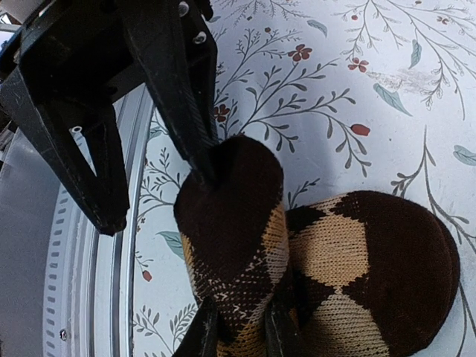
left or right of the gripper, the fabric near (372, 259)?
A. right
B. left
A.
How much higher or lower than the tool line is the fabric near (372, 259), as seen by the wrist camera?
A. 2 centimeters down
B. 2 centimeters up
B.
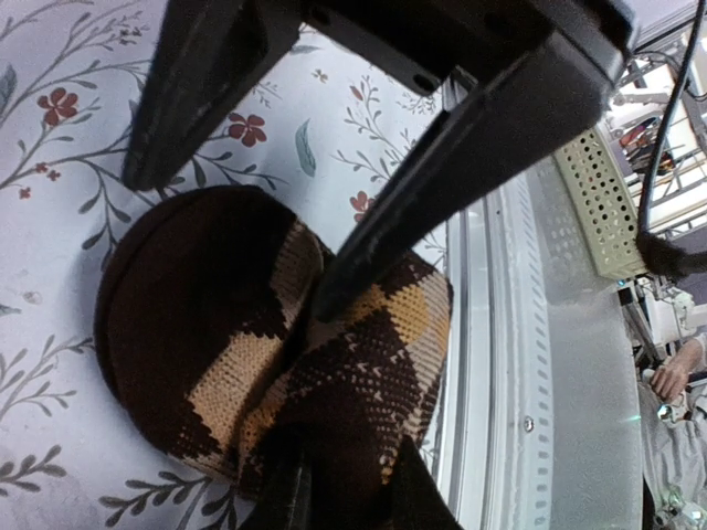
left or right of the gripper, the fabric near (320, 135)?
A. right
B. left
B.
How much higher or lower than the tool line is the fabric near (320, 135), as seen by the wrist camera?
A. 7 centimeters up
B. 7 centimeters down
A.
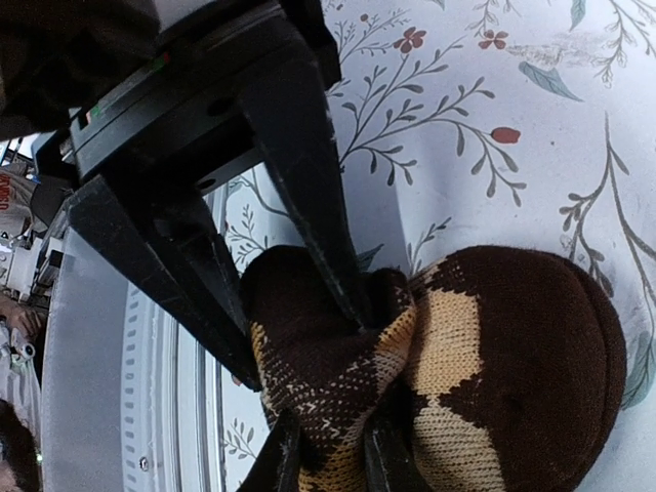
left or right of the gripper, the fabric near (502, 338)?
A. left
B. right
B.
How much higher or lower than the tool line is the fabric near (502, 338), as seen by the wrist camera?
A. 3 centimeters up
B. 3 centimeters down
A.
